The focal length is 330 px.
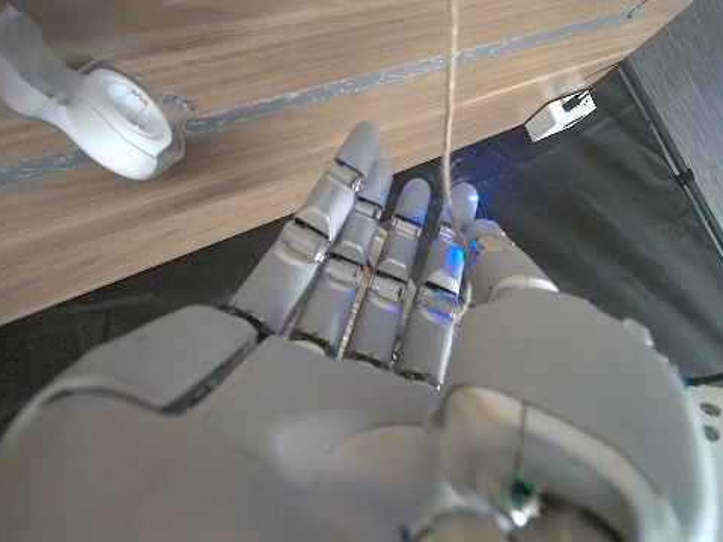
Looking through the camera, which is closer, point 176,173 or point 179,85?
point 179,85

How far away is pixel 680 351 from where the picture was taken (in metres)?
0.679

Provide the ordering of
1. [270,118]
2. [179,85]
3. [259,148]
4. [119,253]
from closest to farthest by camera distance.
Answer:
[179,85] < [270,118] < [259,148] < [119,253]

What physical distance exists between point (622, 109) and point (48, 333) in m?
1.181

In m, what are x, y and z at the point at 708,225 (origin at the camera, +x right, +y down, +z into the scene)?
(0.849, -0.104, 0.760)

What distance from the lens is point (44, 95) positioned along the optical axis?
16.7 cm

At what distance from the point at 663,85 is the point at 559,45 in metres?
1.730

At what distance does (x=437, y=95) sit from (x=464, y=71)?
1.57 inches

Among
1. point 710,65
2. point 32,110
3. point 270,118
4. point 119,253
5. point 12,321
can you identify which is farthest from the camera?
point 710,65

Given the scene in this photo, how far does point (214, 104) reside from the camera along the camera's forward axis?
267 mm

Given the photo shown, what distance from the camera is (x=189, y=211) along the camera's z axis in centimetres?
39.3

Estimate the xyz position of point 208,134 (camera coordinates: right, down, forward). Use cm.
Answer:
(-12.6, -10.4, 29.3)

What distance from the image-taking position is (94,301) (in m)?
0.466

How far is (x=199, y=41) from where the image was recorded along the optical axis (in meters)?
0.215

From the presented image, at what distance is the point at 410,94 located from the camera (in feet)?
1.279

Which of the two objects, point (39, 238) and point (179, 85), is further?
point (39, 238)

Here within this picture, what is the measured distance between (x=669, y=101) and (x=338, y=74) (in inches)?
82.60

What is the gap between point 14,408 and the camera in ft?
1.414

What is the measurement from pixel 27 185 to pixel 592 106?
94.1 cm

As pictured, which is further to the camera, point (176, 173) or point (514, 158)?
point (514, 158)

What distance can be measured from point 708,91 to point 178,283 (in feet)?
7.265

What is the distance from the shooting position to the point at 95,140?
18.2cm

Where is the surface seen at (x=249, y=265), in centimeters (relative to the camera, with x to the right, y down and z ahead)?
(-16.6, -0.6, 51.8)
